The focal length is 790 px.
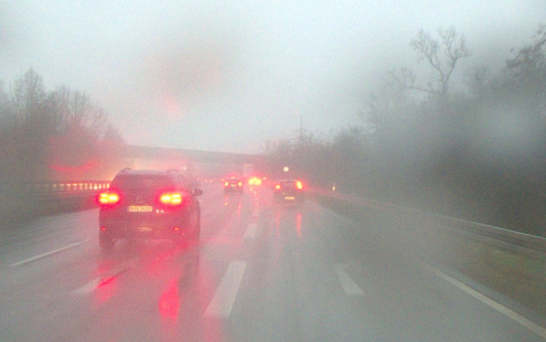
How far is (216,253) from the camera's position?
15.4 meters

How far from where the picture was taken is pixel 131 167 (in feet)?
50.1

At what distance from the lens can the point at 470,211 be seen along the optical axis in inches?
1626

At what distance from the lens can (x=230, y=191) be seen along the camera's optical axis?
71.7m

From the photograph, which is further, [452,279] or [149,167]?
[149,167]

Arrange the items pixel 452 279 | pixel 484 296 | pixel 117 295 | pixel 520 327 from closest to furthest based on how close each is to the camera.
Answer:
pixel 520 327 < pixel 484 296 < pixel 452 279 < pixel 117 295

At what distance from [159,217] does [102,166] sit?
1.41 m

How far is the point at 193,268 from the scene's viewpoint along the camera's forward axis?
601 inches

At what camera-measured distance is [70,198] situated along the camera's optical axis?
15263 millimetres

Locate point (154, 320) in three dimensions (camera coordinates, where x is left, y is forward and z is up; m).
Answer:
(2.22, 15.12, -2.69)

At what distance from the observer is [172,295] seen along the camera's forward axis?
15250 millimetres

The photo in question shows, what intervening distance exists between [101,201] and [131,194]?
1.83 feet

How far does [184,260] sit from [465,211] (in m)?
28.6

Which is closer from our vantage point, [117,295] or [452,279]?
[452,279]

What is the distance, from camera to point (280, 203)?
4171cm

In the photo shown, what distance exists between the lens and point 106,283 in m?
15.1

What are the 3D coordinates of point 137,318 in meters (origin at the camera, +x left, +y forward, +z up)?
(2.56, 15.14, -2.65)

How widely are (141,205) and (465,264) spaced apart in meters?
6.23

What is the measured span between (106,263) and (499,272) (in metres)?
7.19

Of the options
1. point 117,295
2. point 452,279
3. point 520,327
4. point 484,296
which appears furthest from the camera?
point 117,295

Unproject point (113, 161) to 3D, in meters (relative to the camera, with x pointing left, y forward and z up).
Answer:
(3.02, 15.25, 0.18)

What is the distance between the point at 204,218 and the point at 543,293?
7.06 m

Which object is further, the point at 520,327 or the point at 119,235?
the point at 119,235
